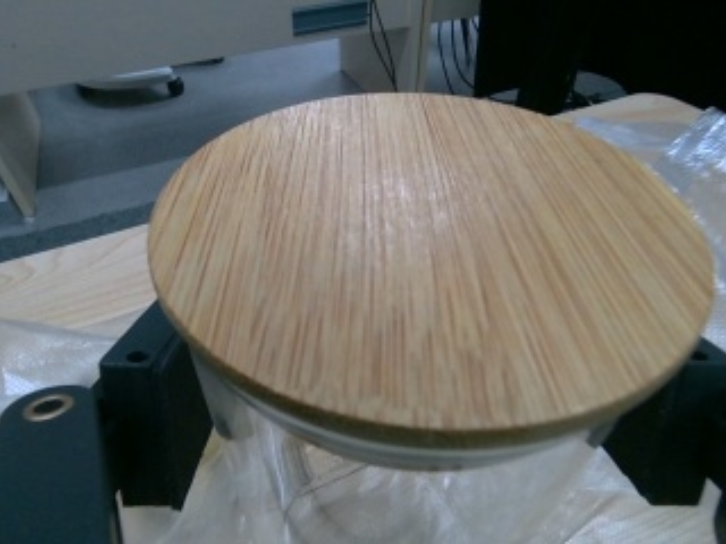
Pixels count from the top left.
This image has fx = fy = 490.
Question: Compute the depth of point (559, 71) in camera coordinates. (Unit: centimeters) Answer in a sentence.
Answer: From the lens, point (559, 71) is about 132.4 cm away.

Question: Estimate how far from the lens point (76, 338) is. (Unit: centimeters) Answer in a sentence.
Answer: Point (76, 338) sits 14.1 cm from the camera.

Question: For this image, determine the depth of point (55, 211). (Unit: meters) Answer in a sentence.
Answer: Point (55, 211) is at a depth of 1.306 m.

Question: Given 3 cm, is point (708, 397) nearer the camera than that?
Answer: no

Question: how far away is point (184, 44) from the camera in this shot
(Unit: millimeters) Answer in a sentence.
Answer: From the viewpoint of this photo, point (184, 44) is 1172 mm away.

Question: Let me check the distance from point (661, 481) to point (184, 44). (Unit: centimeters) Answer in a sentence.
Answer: The distance of point (661, 481) from point (184, 44) is about 133.2 cm.

